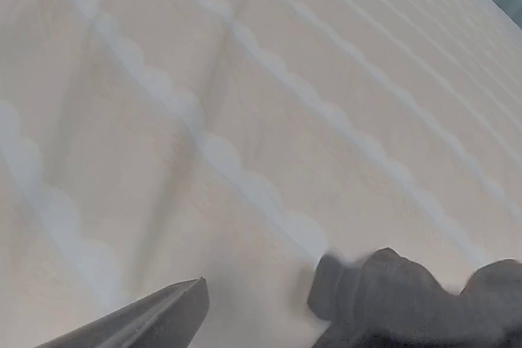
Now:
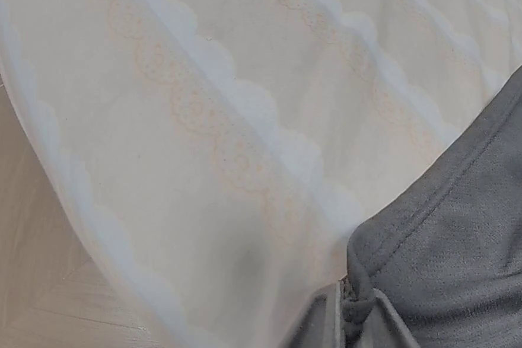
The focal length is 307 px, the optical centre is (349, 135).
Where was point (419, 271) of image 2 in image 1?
out of view
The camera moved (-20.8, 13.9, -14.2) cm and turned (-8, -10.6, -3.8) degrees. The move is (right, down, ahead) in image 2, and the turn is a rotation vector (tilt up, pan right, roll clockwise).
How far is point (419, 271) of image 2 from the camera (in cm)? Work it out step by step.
Same point in image 1: out of view, so can't triangulate
Depth ≈ 11.5 cm
